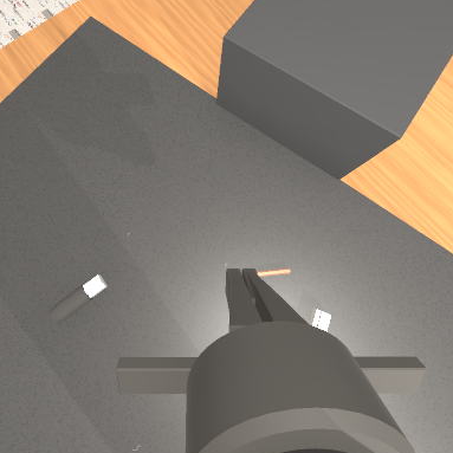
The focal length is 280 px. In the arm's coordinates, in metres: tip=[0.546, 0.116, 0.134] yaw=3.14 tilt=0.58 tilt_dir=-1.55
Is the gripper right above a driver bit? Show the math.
Driver bit: at (273, 272)
Spot straight below the gripper: (227, 279)
Gap right in the image ≈ 0.038 m
Gap up in the image ≈ 0.005 m
Image right, in the arm's axes = (cos(yaw), sin(yaw)) = (cos(3.14), sin(3.14)) = (-1.000, 0.002)
Image up, in the arm's axes = (-sin(yaw), cos(yaw)) = (-0.002, -1.000)
Move = gap right × image right + gap up × image up = 0.038 × (-1.000, 0.002) + 0.005 × (-0.002, -1.000) = (-0.038, -0.005) m
Target = tip + move = (0.546, 0.116) + (-0.038, -0.005) = (0.508, 0.111) m
Length of the move = √((-0.038)² + (-0.005)²) = 0.038 m
Lined up (within 0.02 m)? 0.038 ≥ 0.02, so no
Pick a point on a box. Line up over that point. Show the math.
Box: at (354, 37)
Spot straight below the gripper: (227, 279)
Gap right in the image ≈ 0.087 m
Gap up in the image ≈ 0.164 m
Image right, in the arm's axes = (cos(yaw), sin(yaw)) = (cos(3.14), sin(3.14)) = (-1.000, 0.002)
Image up, in the arm's axes = (-sin(yaw), cos(yaw)) = (-0.002, -1.000)
Move = gap right × image right + gap up × image up = 0.087 × (-1.000, 0.002) + 0.164 × (-0.002, -1.000) = (-0.087, -0.164) m
Target = tip + move = (0.546, 0.116) + (-0.087, -0.164) = (0.459, -0.048) m
Length of the move = √((-0.087)² + (-0.164)²) = 0.186 m
Lined up before moving (within 0.02 m)? 0.186 ≥ 0.02, so no
